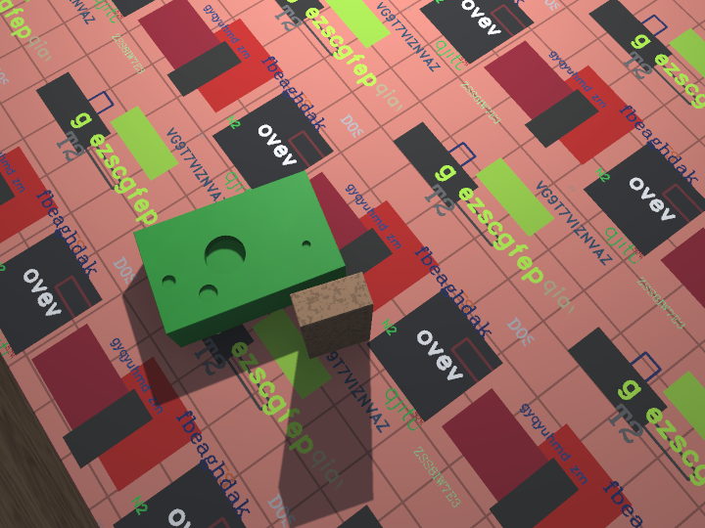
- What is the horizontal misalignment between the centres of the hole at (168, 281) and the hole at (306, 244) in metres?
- 0.13 m
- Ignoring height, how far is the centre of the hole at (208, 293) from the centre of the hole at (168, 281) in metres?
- 0.04 m
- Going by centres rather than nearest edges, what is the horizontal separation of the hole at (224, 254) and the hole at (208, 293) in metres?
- 0.04 m
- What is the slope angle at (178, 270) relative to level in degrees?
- 0 degrees
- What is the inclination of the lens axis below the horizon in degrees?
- 71 degrees
